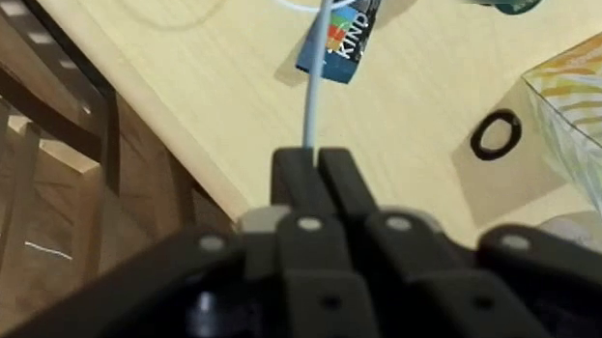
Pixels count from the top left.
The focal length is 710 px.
The z-distance from the camera to the surface at (277, 20) is 55.6 cm.
The actual distance between the surface at (314, 235) and the surface at (277, 20) is close to 44.9 cm.
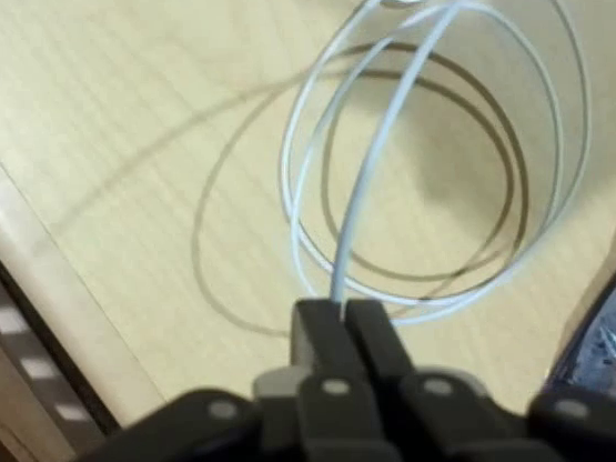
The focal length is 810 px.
The z-distance from the camera to the surface at (232, 440) is 11.2 cm.
The actual distance between the surface at (264, 292) and the surface at (484, 179) is close to 10.6 cm.
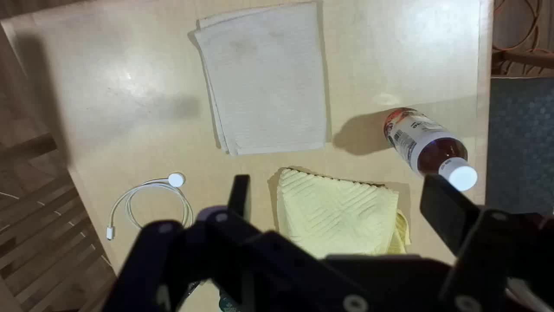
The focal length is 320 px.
The z-distance from the camera to the folded white towel @ (264, 82) is 50.8 cm.
The actual distance between the surface at (248, 24) and the folded white towel @ (264, 82) is close to 8.8 cm.
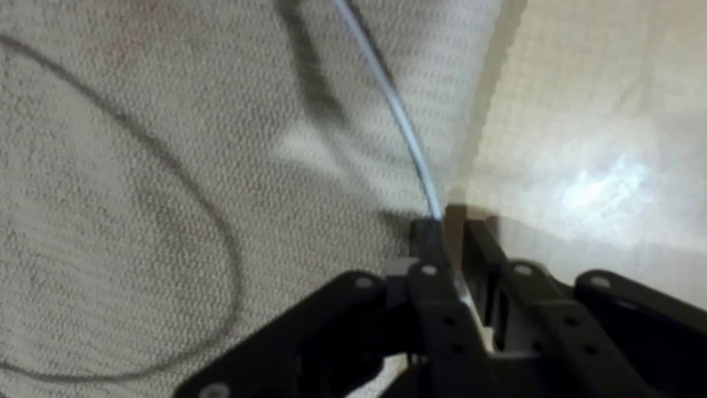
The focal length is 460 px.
The z-distance from the camera to the surface at (662, 1) is 16.4 cm.
The actual distance between the surface at (391, 200) and the surface at (372, 123) is close to 2.9 cm.
